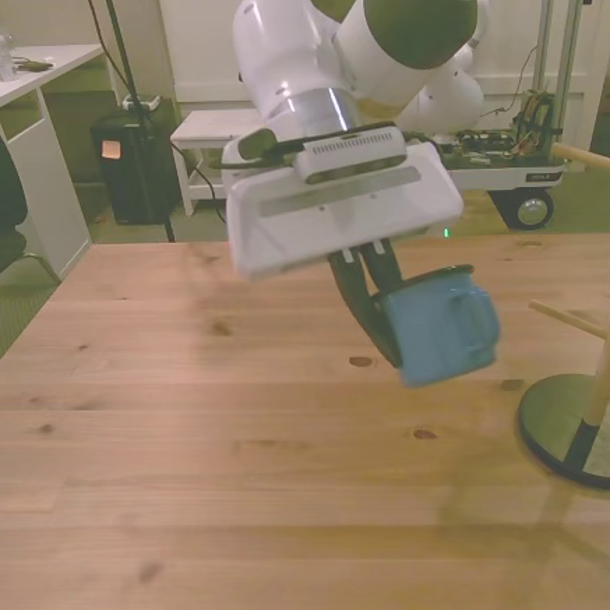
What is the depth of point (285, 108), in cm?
44.6
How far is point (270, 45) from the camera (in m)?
0.457
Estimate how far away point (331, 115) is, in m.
0.441
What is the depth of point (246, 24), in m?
0.473
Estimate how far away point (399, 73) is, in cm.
47.6
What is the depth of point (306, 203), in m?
0.442
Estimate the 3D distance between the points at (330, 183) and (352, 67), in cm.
11.8
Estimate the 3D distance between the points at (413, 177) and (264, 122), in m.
0.136
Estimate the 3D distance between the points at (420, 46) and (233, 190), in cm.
19.2
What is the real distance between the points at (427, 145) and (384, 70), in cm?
7.7
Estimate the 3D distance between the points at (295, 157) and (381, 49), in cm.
12.0
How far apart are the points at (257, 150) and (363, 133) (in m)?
0.091
